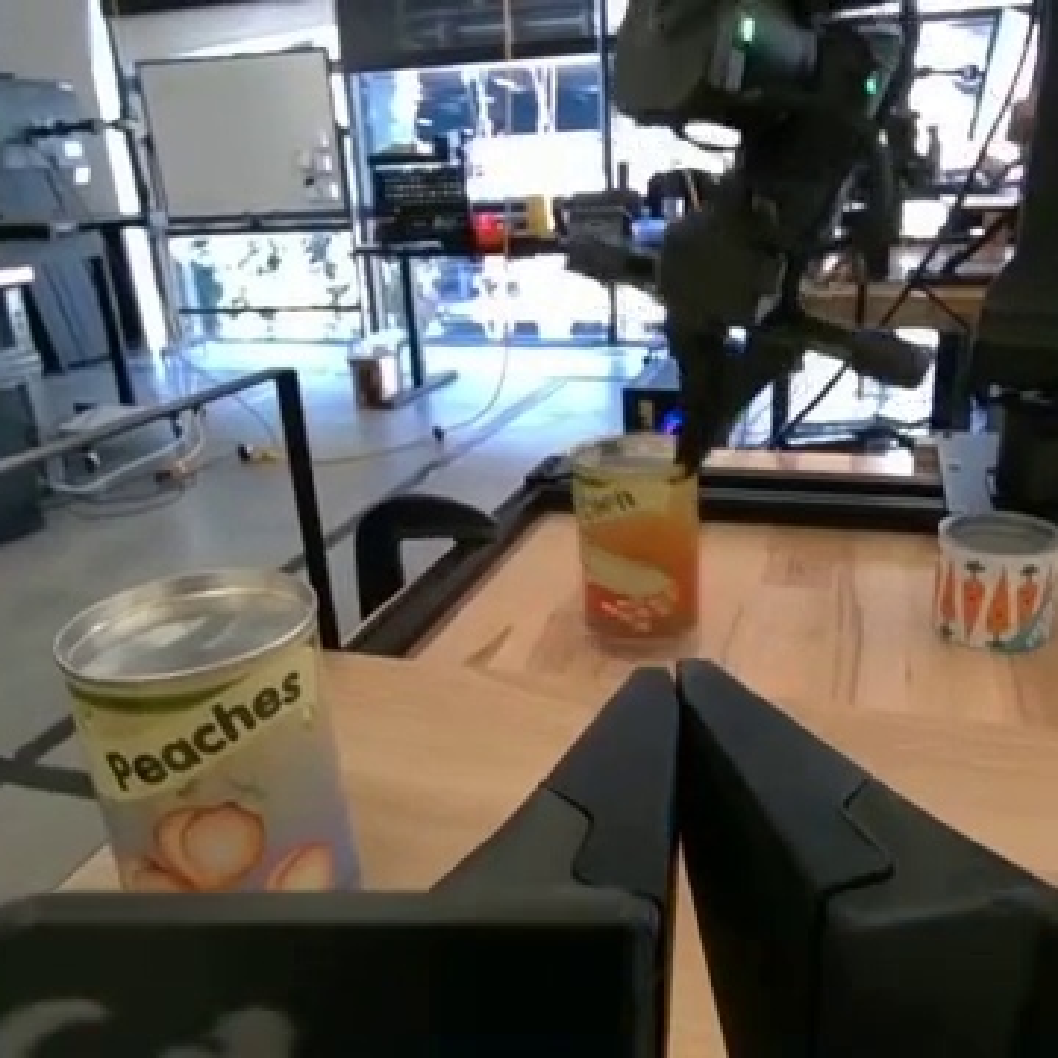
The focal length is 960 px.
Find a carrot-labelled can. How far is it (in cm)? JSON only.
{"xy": [997, 577], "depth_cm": 49.7}
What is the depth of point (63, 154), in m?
4.212
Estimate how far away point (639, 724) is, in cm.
8.7
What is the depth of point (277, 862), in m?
0.262
